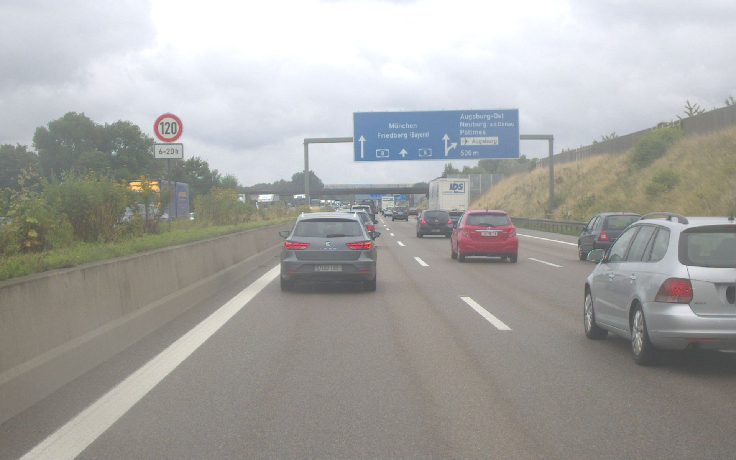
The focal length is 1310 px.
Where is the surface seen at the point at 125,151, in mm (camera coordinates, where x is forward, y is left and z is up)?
(33448, 6111, 1877)

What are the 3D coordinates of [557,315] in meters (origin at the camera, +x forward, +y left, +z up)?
(18.46, -2.70, -1.26)

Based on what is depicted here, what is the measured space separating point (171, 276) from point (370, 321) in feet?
8.88

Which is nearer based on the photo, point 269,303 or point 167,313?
point 167,313

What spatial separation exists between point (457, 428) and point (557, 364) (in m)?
3.94

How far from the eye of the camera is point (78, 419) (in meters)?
9.23

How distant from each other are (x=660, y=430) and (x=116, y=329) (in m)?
6.06

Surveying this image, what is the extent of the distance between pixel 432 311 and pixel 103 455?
37.2ft

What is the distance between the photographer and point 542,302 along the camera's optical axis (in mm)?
21298

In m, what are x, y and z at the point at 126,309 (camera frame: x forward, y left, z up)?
(13.79, 2.51, -0.87)

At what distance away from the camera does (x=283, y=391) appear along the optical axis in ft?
35.3

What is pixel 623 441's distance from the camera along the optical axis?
8.65 m

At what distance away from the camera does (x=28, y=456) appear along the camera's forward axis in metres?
7.96

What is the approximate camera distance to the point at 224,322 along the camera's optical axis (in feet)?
56.2

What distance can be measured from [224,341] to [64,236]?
5.64m

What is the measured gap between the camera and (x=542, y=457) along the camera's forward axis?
319 inches

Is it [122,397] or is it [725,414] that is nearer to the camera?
[725,414]

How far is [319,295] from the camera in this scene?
883 inches

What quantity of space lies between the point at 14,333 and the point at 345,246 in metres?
12.3

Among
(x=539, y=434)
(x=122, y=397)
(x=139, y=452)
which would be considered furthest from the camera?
(x=122, y=397)

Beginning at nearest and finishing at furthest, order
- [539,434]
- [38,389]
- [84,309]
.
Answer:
[539,434] < [38,389] < [84,309]

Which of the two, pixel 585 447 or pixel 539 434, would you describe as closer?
pixel 585 447

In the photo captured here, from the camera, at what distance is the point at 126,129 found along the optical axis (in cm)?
3337
